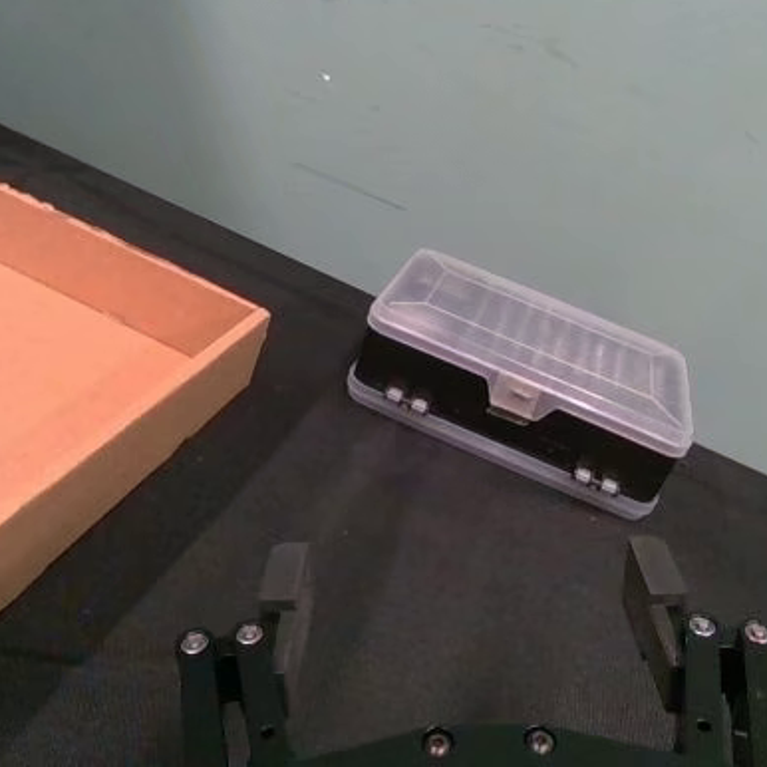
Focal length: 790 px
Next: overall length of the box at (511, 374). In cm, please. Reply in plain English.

About 15.0 cm, I think.

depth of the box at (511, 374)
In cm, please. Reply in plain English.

Maybe 34.7 cm.

